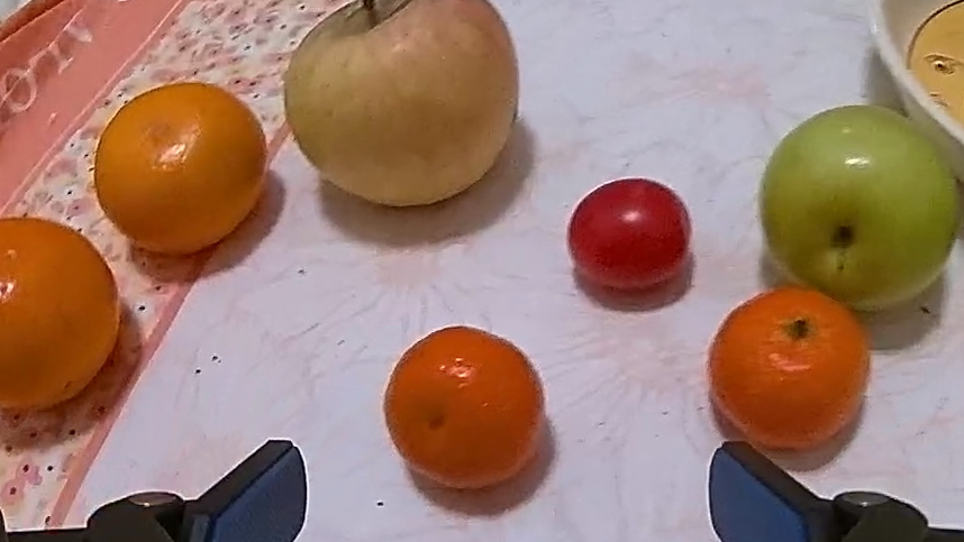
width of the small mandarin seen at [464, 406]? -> 1.5 in
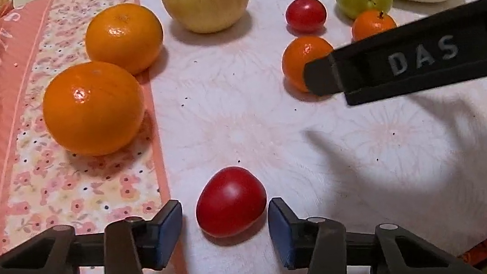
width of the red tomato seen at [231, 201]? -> 1.4 in
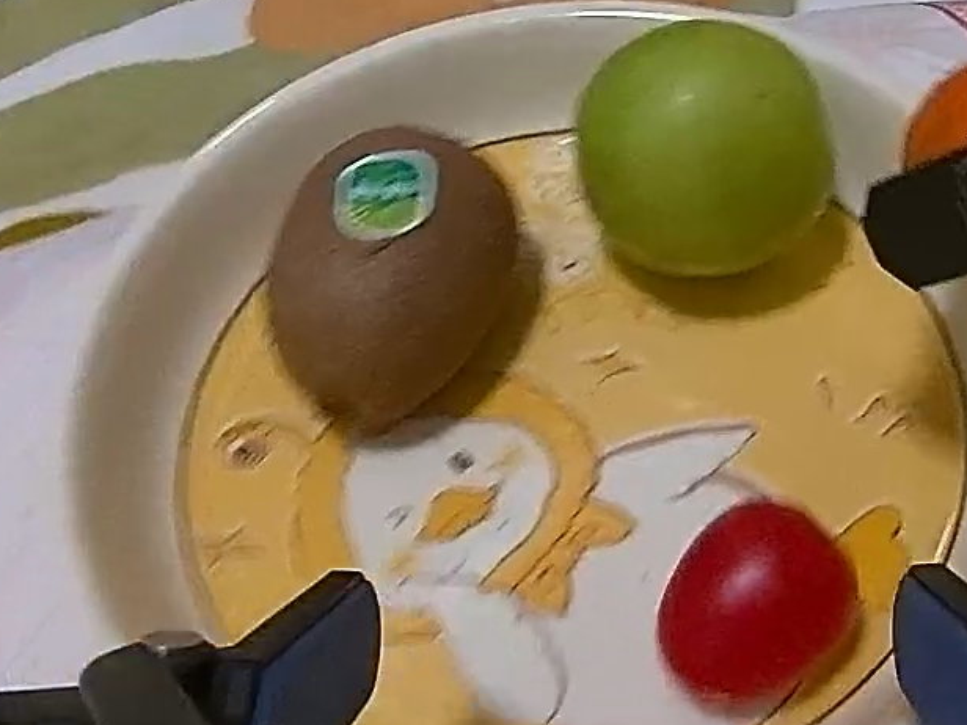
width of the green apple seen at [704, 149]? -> 2.1 in
